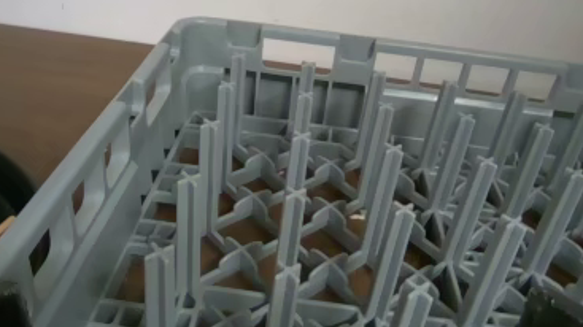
1. pixel <367, 26> vs pixel <200, 19>, which is further away
1: pixel <367, 26>
2: pixel <200, 19>
1
2. distance from camera to pixel <215, 70>?
1: 91.0 cm
2: 191.3 cm
3: 43.3 cm
3
3. Compare the depth of pixel <270, 73> and pixel <102, 127>; which is closer to the camera?
1: pixel <102, 127>
2: pixel <270, 73>
1
